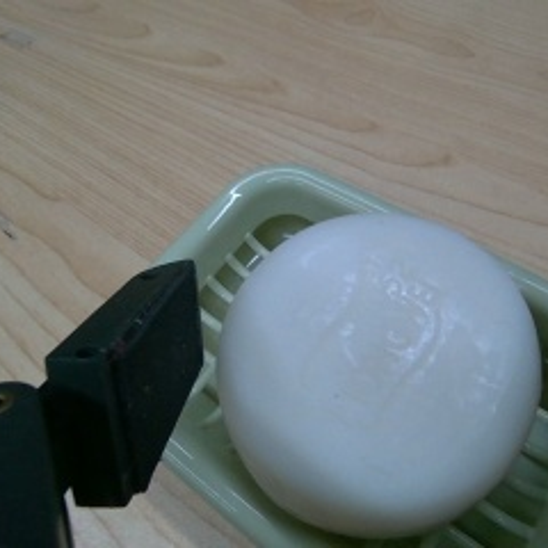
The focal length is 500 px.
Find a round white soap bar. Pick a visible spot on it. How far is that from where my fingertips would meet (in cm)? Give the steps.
Where the fingertips would meet: at (376, 302), depth ≈ 11.2 cm
Round white soap bar: at (380, 359), depth ≈ 9.4 cm
Forward = object depth − fingertip depth = 9.4 − 11.2 = -1.8 cm
Right of the fingertips ≈ -0.1 cm
Down from the fingertips ≈ 1.0 cm
Total distance = √(forward² + right² + down²) = √((-1.8)² + (-0.1)² + 1.0²) = 2.1 cm
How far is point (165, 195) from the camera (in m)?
0.190
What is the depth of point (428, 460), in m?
0.085
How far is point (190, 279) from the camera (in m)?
0.091
